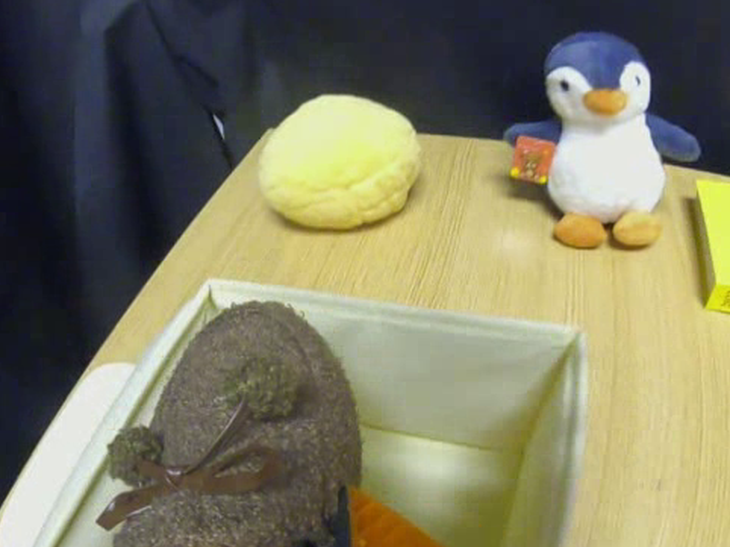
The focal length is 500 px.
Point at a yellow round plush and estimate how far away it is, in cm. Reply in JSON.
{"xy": [340, 162], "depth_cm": 44.2}
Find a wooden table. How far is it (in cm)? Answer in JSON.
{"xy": [703, 485], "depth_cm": 26.4}
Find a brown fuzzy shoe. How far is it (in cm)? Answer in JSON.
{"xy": [249, 440], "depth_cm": 12.4}
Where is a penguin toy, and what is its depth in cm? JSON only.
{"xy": [602, 144], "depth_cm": 38.3}
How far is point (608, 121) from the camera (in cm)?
36.2
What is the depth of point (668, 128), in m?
0.36
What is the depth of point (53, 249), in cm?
75.2
